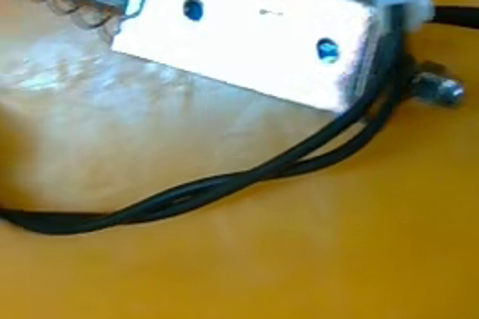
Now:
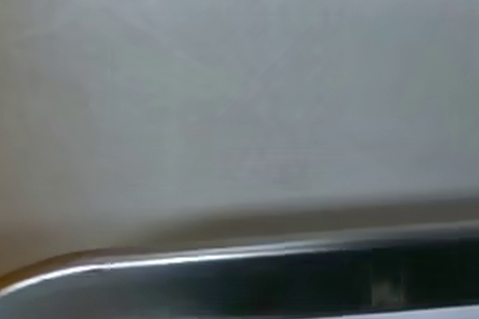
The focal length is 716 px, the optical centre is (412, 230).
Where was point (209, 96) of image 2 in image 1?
out of view
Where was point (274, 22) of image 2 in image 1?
out of view
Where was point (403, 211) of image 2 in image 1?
out of view
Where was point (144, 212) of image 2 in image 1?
out of view
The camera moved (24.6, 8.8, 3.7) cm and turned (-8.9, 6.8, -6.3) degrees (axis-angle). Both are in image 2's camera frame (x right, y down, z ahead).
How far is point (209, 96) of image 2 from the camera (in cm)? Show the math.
Same point in image 1: out of view, so can't triangulate
Depth by eye ≈ 11.9 cm
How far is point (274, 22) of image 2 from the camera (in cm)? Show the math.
Same point in image 1: out of view, so can't triangulate
Depth by eye ≈ 11.6 cm
